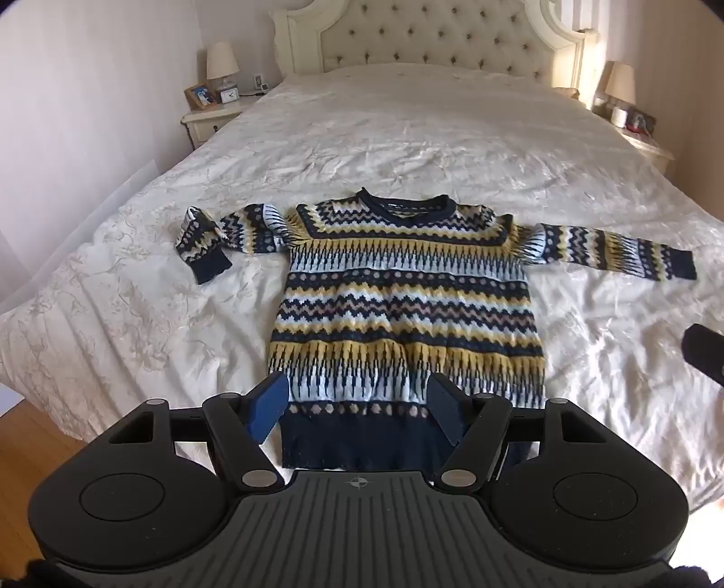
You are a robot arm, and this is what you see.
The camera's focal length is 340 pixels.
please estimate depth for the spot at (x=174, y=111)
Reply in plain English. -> In this image, the depth of the spot at (x=174, y=111) is roughly 147.0 centimetres.
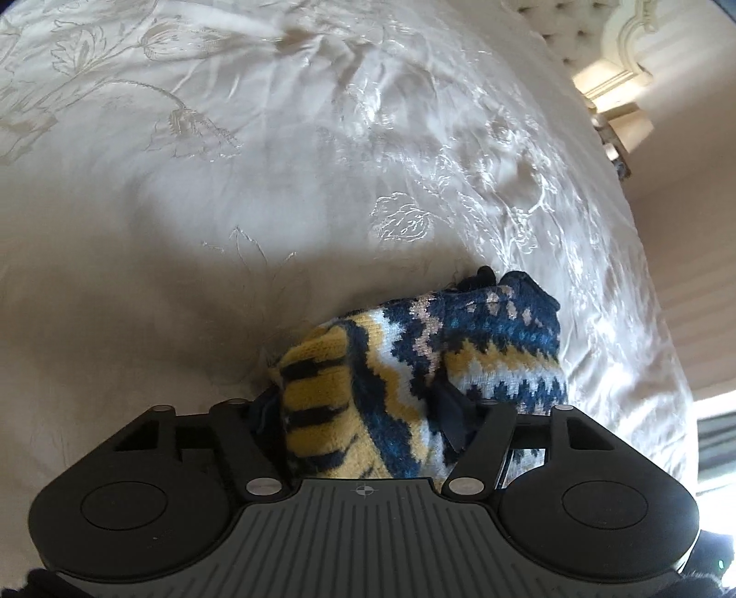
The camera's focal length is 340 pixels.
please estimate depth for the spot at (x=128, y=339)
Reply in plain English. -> In this image, the depth of the spot at (x=128, y=339) is roughly 9.2 centimetres.
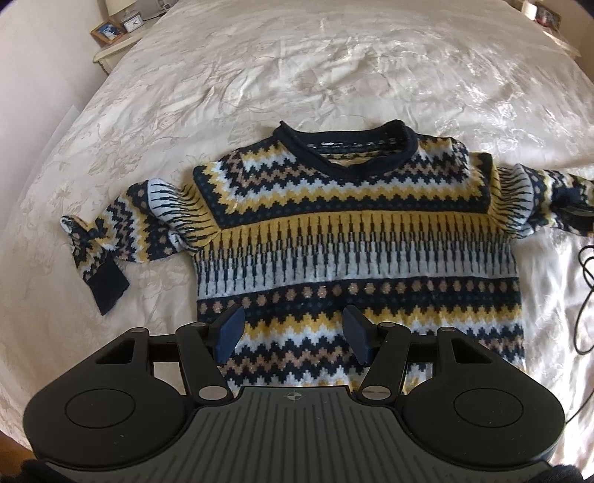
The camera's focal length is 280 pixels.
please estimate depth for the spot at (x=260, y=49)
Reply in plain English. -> In this image, the depth of the spot at (x=260, y=49) is roughly 50.5 centimetres.
